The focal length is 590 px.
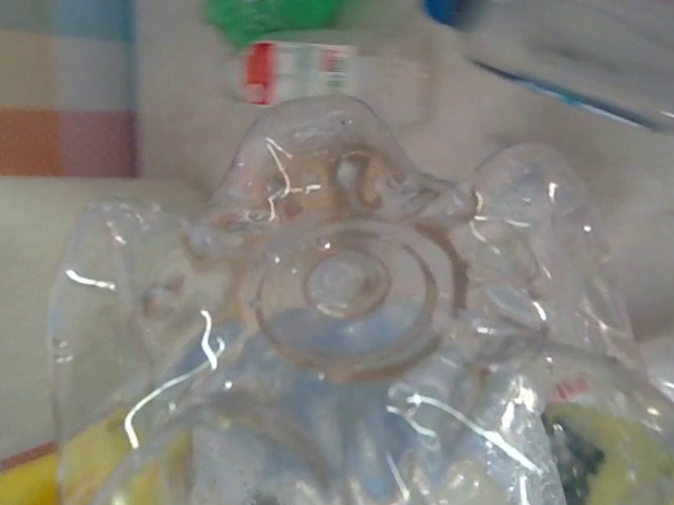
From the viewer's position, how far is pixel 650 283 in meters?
0.269

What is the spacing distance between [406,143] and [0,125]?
531 millimetres

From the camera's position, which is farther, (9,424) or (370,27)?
(9,424)

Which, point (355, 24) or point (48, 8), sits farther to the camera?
point (48, 8)

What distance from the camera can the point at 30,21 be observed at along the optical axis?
683 mm

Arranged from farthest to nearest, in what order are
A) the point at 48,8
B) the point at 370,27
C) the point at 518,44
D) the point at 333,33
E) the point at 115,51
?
the point at 115,51, the point at 48,8, the point at 370,27, the point at 333,33, the point at 518,44

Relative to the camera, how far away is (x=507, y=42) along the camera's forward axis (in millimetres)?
249

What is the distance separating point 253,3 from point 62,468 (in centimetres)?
37.2

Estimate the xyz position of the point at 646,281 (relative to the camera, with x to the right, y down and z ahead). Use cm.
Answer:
(14.5, 1.4, 27.0)

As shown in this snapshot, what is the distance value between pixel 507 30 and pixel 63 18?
634mm

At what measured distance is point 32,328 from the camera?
0.444 meters

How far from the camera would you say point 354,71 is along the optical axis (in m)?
0.320

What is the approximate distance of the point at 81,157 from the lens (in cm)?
74.4

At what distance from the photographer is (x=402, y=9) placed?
1.196ft

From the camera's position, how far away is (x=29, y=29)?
0.683m

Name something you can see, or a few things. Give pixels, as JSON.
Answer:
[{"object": "clear bottle", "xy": [361, 347]}]

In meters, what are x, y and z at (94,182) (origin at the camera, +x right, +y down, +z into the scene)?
(-0.223, -0.065, 0.553)

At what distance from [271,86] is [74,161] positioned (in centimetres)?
45.3
